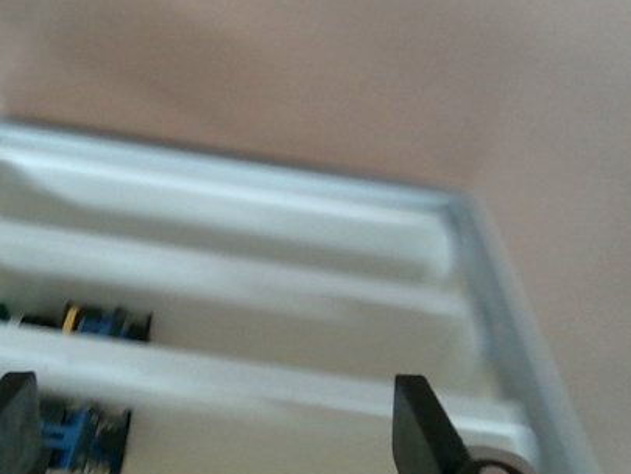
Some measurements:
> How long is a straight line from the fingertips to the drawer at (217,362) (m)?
0.048 meters.
